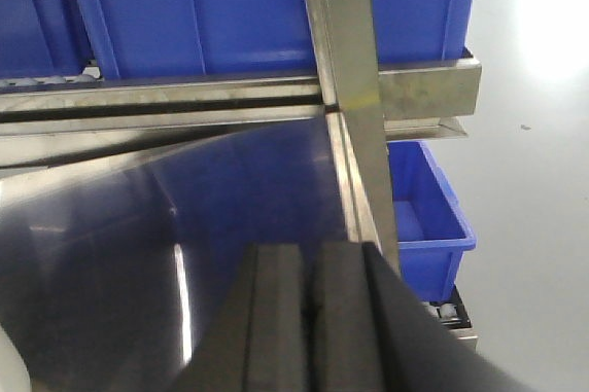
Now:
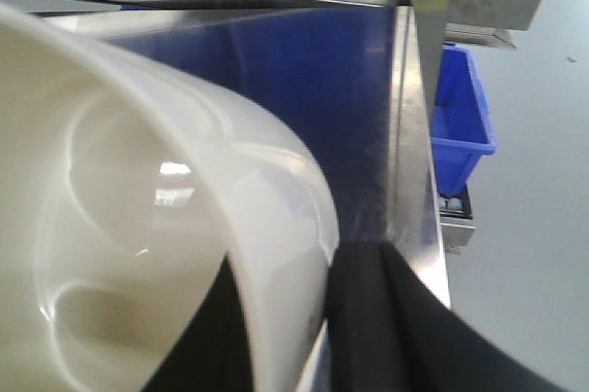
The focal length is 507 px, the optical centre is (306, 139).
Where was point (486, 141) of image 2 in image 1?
[463, 235]
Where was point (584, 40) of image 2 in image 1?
[531, 107]
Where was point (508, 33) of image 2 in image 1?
[454, 120]
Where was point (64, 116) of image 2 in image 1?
out of view
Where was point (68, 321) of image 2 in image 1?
out of view
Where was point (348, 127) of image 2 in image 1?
hidden
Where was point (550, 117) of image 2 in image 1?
[521, 190]
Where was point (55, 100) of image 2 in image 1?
out of view
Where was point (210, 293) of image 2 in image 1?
on the gripper
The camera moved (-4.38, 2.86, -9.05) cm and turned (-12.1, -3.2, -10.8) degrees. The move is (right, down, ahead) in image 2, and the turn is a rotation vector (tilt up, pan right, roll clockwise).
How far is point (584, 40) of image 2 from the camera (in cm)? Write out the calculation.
Same point in image 1: (531, 107)
Lens distortion: small
Corrected for the turn = (531, 107) rotated by (12.1, 3.2, 10.8) degrees = (585, 43)
Disparity in y = 43 - 40 = 3 px, too small to triangulate
Depth ≈ 193.7 cm
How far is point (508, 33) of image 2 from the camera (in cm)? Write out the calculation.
Same point in image 1: (454, 120)
Lens distortion: small
Corrected for the turn = (454, 120) rotated by (12.1, 3.2, 10.8) degrees = (501, 42)
Disparity in y = 42 - 33 = 9 px, too small to triangulate
Depth ≈ 74.5 cm
